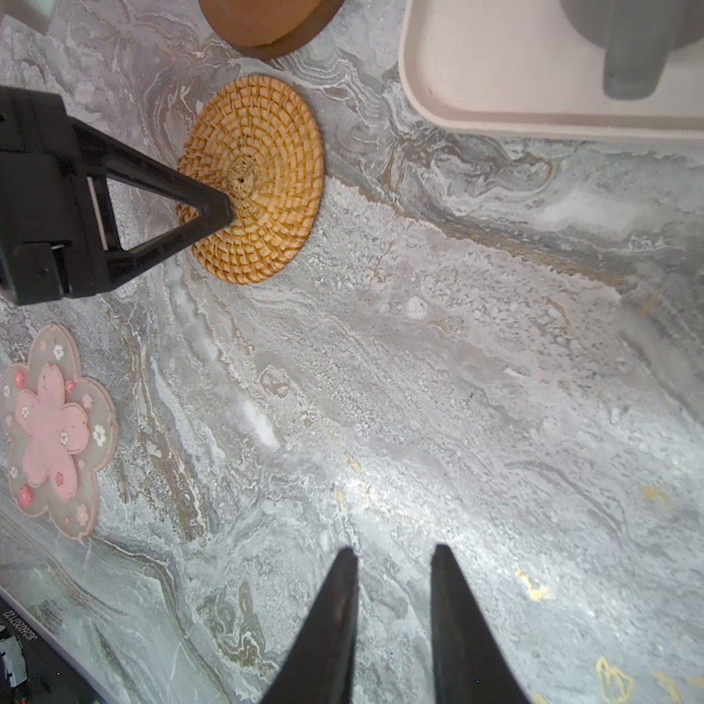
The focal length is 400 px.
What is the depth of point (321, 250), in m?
0.211
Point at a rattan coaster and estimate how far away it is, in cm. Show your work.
Location: (253, 145)
Endpoints: (235, 80), (270, 275)
Size in pixels = √((270 - 235)² + (275 - 80)²) = 198 px
Real size ≈ 10.7 cm
Distance = focal length × real size / size in pixels = 400 × 10.7 / 198 = 21.6 cm
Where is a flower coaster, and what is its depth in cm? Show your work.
Location: (54, 406)
Endpoints: (46, 327), (74, 538)
Size in pixels = √((74 - 46)² + (538 - 327)²) = 213 px
Real size ≈ 15.7 cm
Distance = focal length × real size / size in pixels = 400 × 15.7 / 213 = 29.5 cm
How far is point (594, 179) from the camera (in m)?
0.159
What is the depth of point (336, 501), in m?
0.211
